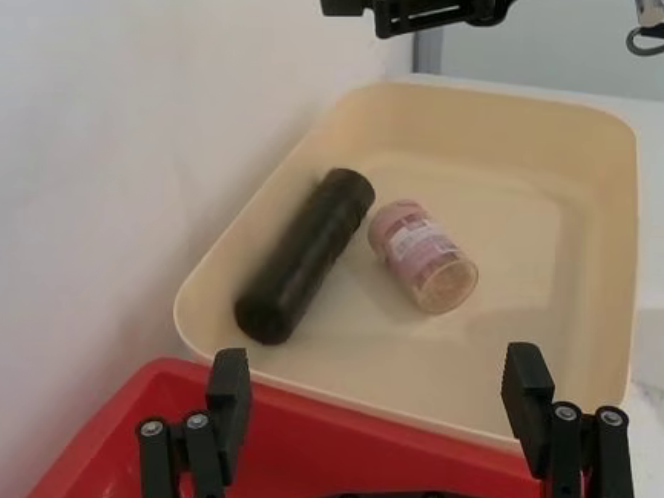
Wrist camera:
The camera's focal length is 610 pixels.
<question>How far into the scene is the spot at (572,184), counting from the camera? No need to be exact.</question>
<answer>It's 542 mm away.</answer>
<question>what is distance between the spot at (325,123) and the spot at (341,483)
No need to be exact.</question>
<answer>~317 mm</answer>
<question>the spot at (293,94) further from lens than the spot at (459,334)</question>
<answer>yes</answer>
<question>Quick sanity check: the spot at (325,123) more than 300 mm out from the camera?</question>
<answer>yes</answer>
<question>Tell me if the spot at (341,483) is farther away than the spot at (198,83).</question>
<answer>no</answer>
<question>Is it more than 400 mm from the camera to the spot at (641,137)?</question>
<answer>yes</answer>
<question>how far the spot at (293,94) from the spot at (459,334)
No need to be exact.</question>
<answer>247 mm</answer>
